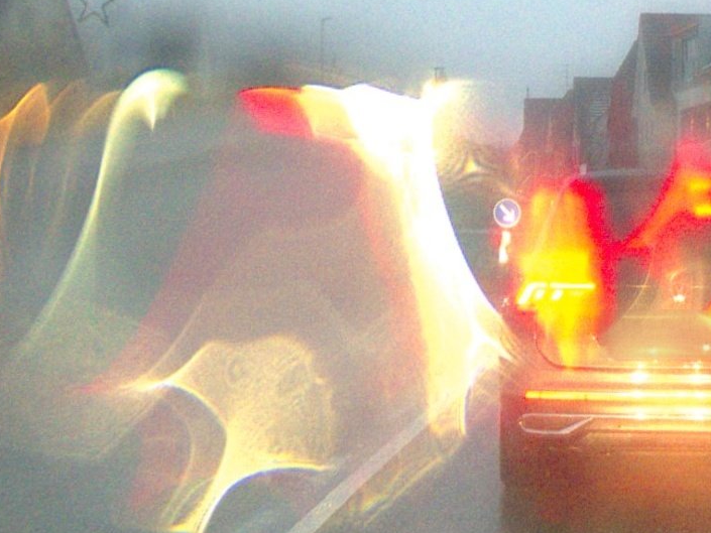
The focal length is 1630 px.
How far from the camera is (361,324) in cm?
1840

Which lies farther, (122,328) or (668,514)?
(122,328)

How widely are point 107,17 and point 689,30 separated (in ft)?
119

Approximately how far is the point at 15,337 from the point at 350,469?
8.27 meters

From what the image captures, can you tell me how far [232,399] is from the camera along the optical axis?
12204 millimetres

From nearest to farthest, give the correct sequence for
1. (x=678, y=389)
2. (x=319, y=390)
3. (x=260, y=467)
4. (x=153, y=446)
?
1. (x=678, y=389)
2. (x=260, y=467)
3. (x=153, y=446)
4. (x=319, y=390)

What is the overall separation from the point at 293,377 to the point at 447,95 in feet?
41.6

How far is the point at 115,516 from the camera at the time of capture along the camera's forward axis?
7.95 metres

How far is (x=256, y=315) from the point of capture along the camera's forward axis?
1928 cm

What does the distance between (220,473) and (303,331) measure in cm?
865

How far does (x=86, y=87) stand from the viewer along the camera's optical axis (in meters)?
76.9

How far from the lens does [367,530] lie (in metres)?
7.69

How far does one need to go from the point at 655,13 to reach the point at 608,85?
1.27ft

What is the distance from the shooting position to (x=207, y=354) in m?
15.3

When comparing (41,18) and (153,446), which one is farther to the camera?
(41,18)

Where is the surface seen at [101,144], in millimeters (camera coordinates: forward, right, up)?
(75867, -11303, 5266)

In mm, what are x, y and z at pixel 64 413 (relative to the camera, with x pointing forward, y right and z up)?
(11310, -1909, -926)

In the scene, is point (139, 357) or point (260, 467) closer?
point (260, 467)

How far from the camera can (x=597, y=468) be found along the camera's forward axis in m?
7.53

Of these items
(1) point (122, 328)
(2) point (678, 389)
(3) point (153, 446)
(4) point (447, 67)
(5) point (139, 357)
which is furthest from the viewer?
(4) point (447, 67)

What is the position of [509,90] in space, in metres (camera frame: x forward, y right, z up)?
(25.61, 2.42, 2.65)

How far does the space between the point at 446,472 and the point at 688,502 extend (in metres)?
1.53

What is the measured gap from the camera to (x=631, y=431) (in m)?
7.52
